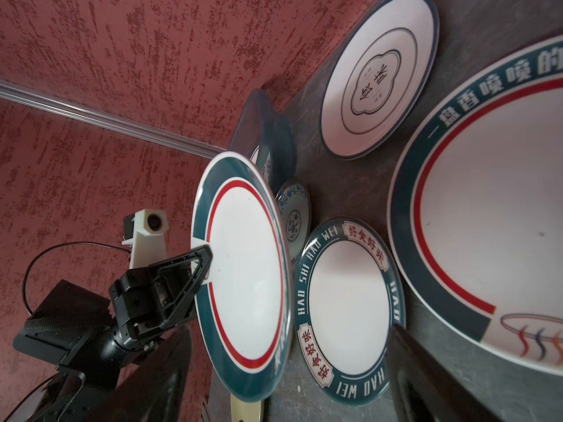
1. How far is the point at (342, 230) located from the point at (222, 49), in millimetres? Reply in plain English.
Taking depth into account, the point at (342, 230) and the point at (222, 49) are 410 mm apart.
2. Is the point at (400, 52) more remote from the camera than the point at (427, 169)?
yes
3. depth from camera for the point at (168, 51)
Report lengths in millimetres. Reply in plain English.
The image puts the point at (168, 51) at a depth of 477 mm.
4. Compute the depth of the point at (371, 321) in camera coordinates. Report lengths in millimetres. Reply in plain English.
The point at (371, 321) has a depth from the camera of 236 mm.
5. Work out which of the point at (222, 49) and the point at (342, 230) is closer to the camera. Reply in plain English.
When the point at (222, 49) and the point at (342, 230) are compared by distance to the camera, the closer is the point at (342, 230).
6. Distance of the point at (428, 140) from the lens, in millimetres? Reply in plain English.
The point at (428, 140) is at a depth of 207 mm.
